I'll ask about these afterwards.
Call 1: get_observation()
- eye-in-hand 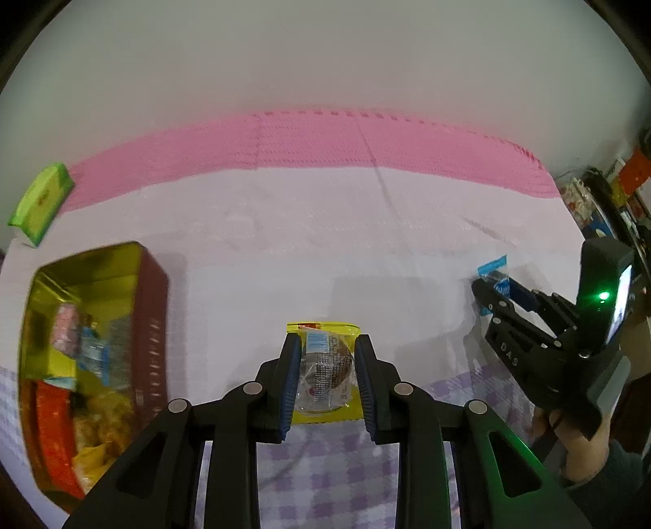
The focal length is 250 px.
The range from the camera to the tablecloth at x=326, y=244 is 9 inches.
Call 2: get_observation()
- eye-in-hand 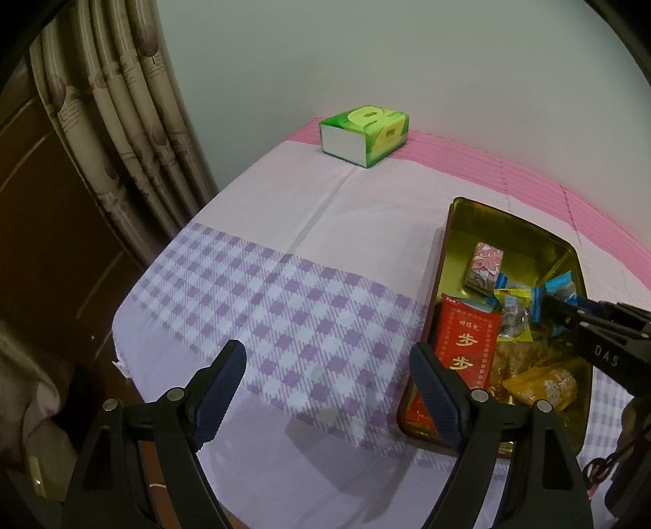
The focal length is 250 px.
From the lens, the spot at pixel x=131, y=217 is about 25 inches away.
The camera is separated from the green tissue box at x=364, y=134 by 12 inches.
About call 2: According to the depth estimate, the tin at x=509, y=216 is 8 inches from the camera.
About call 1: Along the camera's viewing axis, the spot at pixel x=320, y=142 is 12 inches out.
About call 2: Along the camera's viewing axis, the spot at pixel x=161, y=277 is 10 inches out.
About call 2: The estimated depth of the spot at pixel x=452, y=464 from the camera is 5 inches.
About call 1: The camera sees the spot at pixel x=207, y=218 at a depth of 9 inches.
